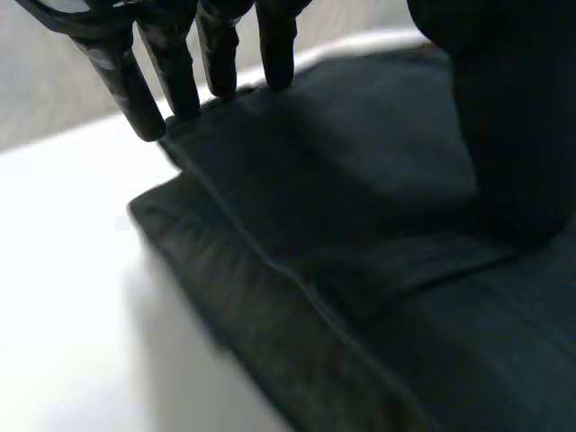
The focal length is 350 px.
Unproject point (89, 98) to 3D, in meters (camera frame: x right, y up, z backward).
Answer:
(-0.322, 0.195, -0.566)

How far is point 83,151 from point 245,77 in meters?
0.319

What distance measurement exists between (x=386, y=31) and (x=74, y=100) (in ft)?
2.164

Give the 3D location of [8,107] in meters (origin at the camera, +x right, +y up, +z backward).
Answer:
(-0.408, 0.162, -0.510)

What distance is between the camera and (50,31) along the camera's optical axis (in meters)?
0.510

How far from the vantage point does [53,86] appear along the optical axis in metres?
0.533

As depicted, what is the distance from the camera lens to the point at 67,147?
46.4 cm

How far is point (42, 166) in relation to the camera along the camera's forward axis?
40.9cm

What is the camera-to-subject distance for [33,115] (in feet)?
1.742

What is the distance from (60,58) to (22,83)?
65 mm

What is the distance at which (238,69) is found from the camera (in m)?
0.697

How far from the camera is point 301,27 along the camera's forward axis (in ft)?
2.447

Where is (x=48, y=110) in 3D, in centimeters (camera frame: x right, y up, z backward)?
(-37.1, 16.8, -53.9)

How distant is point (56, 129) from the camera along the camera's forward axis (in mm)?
553

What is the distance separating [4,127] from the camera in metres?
0.516
